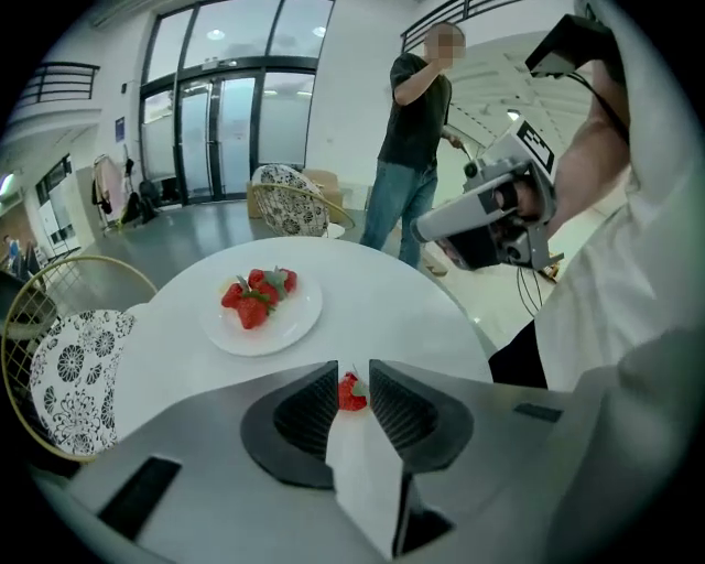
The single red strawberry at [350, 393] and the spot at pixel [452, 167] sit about 4.75 m from each other.
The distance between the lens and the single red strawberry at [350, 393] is 0.12 m.
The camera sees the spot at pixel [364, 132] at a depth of 2.41 m.
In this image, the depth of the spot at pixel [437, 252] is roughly 2.64 m.
